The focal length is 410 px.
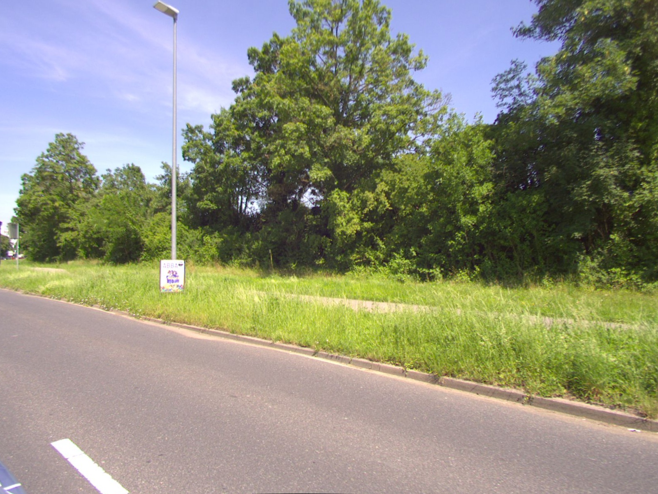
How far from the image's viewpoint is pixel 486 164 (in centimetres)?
1895

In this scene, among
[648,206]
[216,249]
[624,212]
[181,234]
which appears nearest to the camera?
[648,206]

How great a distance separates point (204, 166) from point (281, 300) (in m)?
28.0

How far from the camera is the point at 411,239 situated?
20485 mm

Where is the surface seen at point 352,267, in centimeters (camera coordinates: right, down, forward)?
(123, 108, 2244)

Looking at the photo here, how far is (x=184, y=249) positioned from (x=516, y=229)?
26525 mm

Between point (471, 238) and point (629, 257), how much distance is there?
5.35 m

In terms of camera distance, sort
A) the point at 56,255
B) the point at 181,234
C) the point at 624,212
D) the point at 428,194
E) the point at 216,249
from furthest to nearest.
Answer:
the point at 56,255, the point at 181,234, the point at 216,249, the point at 428,194, the point at 624,212

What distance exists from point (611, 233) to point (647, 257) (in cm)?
181

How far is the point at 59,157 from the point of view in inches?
2025

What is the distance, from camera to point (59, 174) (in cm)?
5003

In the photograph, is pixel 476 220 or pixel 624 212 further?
pixel 476 220

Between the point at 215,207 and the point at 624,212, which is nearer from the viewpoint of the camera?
the point at 624,212

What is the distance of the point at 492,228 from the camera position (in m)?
17.4

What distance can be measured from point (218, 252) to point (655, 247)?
25.4 metres

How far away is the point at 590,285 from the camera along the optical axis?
48.3 ft

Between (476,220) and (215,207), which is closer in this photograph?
(476,220)

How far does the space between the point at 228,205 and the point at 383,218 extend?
669 inches

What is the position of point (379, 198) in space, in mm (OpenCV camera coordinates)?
(2481, -2327, 20524)

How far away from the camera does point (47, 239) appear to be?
5710cm

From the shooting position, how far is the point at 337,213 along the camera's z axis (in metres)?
22.7

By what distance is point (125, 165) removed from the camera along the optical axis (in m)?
53.6

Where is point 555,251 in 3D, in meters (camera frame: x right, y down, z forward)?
(9.02, 0.17, 16.98)
